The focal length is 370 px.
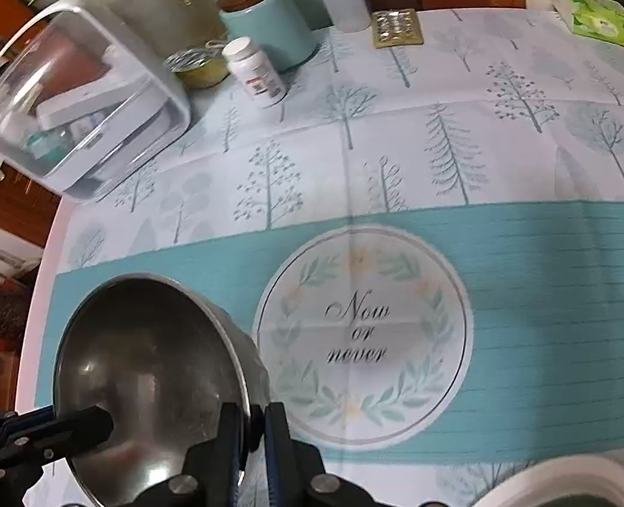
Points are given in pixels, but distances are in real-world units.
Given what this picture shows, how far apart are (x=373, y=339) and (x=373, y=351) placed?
0.034 ft

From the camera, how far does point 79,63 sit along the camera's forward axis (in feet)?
1.262

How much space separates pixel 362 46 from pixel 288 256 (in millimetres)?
346

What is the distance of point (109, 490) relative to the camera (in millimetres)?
118

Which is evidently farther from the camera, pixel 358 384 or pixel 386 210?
pixel 386 210

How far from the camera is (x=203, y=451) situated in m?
0.085

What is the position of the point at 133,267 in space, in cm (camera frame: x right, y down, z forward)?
(-23.1, 1.2, 43.2)

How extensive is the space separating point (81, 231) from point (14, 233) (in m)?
0.911

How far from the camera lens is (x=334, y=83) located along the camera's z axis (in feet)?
1.473

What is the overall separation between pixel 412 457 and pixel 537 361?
13.0cm

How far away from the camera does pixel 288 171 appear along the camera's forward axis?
1.336ft

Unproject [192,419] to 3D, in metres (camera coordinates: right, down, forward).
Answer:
(-0.052, 0.074, 0.143)

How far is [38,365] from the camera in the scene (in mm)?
429

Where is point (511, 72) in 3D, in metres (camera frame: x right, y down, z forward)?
(0.263, -0.241, 0.373)

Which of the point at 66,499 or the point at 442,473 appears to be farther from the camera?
the point at 66,499

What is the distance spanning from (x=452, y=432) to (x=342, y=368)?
0.357ft

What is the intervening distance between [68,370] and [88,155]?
41.0 centimetres

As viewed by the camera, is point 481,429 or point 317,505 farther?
point 481,429

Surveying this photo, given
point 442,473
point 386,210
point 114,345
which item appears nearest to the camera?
point 114,345

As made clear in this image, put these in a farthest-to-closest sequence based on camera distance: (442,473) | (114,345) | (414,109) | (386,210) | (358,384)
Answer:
(414,109) → (386,210) → (358,384) → (442,473) → (114,345)

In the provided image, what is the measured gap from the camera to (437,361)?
0.901ft

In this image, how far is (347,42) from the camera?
1.586ft

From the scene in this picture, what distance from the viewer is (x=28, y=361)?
443 mm
